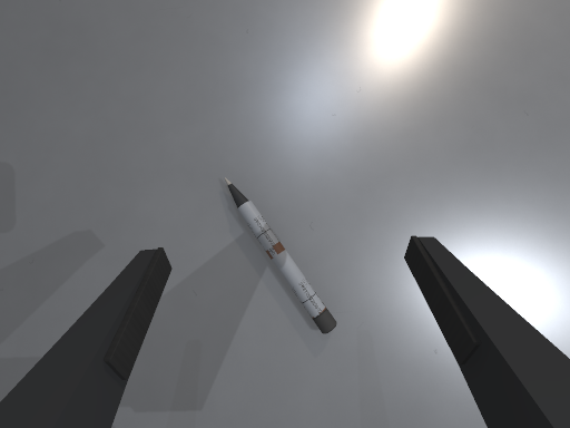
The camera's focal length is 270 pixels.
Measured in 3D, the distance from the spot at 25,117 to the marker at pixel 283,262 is 22.7 cm.
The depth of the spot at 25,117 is 20.7 cm.
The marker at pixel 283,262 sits 17.2 cm from the camera.
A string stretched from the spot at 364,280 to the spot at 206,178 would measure 13.0 cm.
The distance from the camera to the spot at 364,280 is 18.0 cm.
